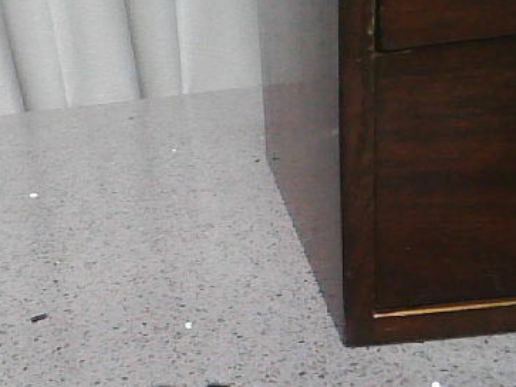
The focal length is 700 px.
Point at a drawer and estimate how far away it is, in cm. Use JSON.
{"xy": [509, 140], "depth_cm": 24.7}
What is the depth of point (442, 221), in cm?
25.8
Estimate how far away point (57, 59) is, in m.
0.720
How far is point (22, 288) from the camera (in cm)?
36.3
